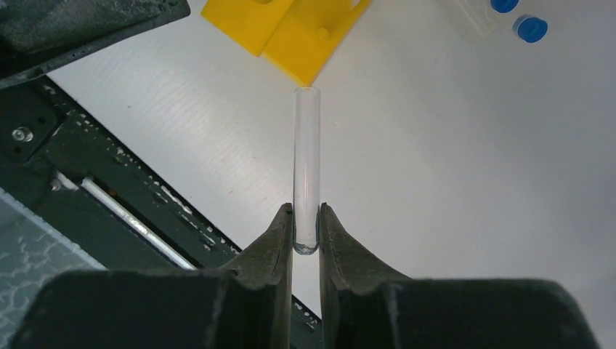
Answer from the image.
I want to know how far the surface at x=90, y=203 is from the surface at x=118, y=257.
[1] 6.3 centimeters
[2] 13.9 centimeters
1
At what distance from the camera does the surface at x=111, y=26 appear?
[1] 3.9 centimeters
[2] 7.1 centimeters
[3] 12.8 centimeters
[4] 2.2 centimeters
3
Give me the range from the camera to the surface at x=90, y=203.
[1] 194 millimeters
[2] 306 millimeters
2
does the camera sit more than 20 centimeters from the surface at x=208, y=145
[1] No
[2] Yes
2
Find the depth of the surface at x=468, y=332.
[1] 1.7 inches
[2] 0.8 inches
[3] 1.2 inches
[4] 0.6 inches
3
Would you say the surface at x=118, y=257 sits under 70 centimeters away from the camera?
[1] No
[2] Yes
2
